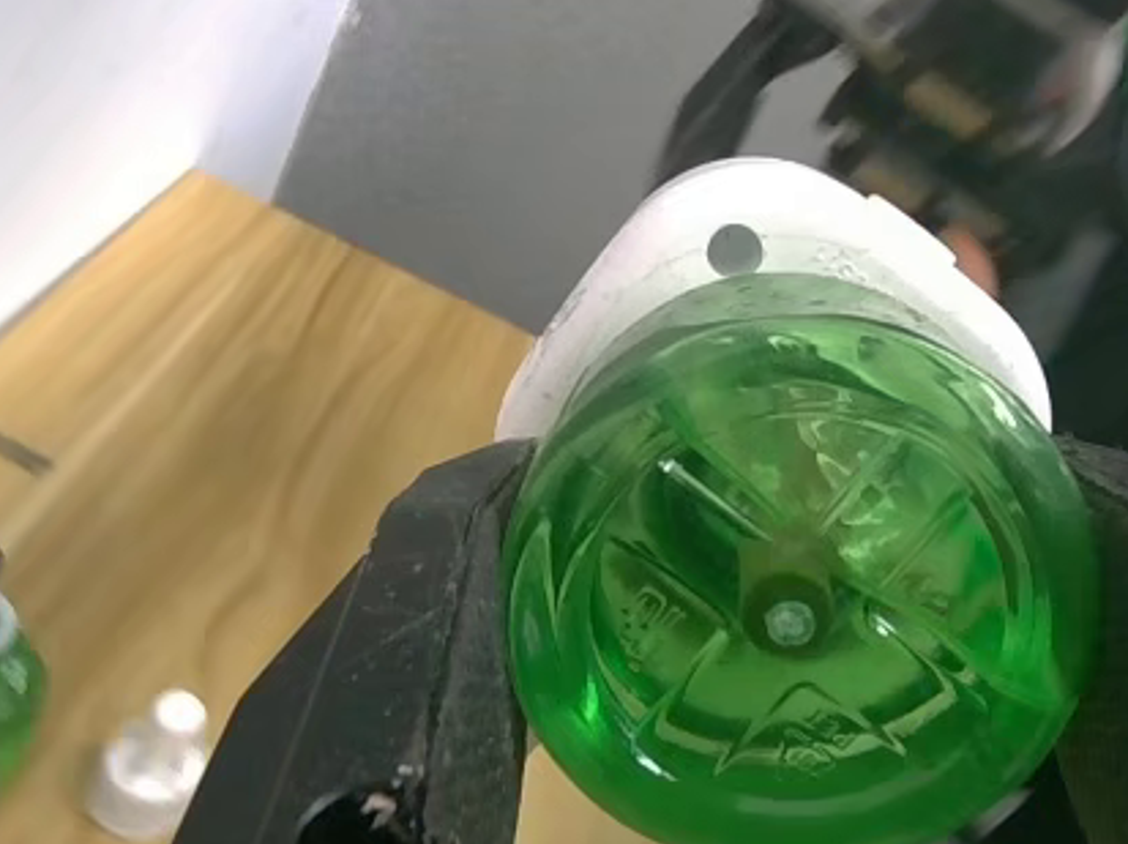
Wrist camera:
Which object lies further away from the lens, the white cap or the green bottle seen at (804,580)?
=> The white cap is the farther one.
Would you mind estimating how wide the green bottle seen at (804,580) is? A rough figure will do.
=> Roughly 44 millimetres.
